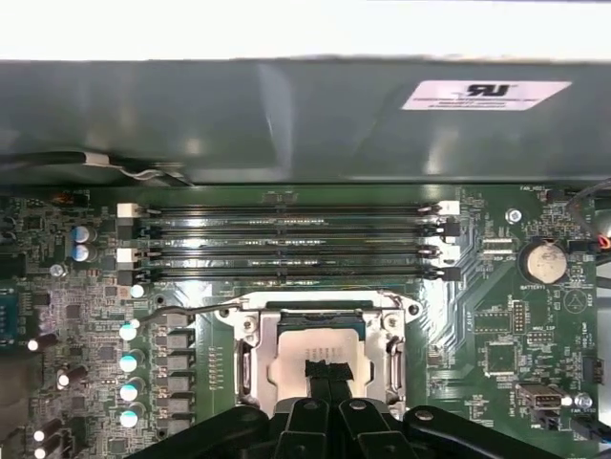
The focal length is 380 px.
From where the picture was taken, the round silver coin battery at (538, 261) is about 18.7cm away.
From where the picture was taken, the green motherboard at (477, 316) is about 19.2cm away.
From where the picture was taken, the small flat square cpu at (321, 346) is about 18.2cm away.
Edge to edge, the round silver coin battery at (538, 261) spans 2.0cm.
